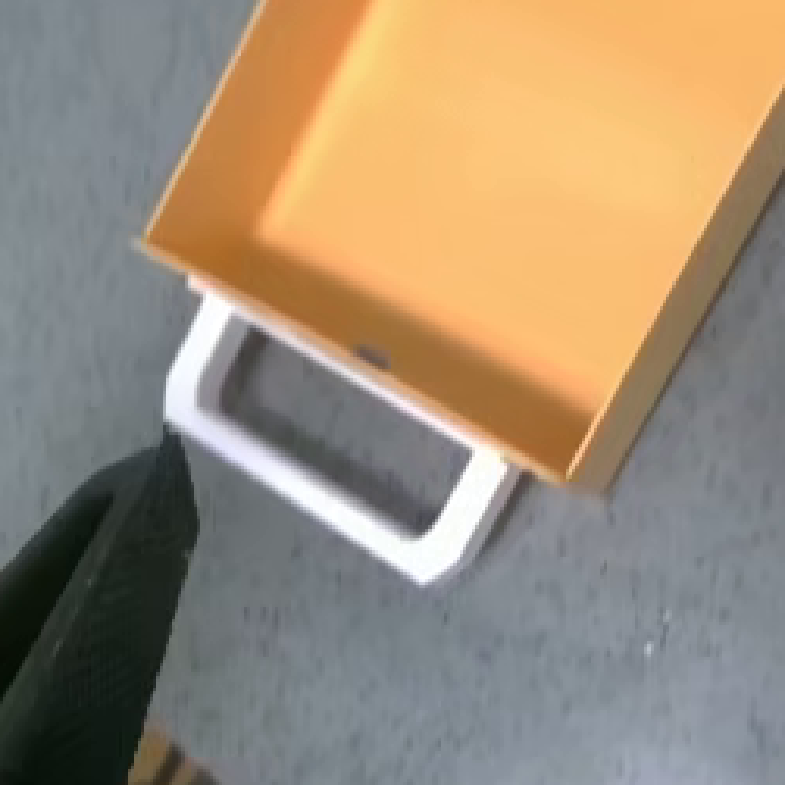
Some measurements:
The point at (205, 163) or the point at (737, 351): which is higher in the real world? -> point at (205, 163)
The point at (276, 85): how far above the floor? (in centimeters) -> 3.5
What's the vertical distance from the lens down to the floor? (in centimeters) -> 37.6
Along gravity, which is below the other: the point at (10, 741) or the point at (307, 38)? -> point at (307, 38)
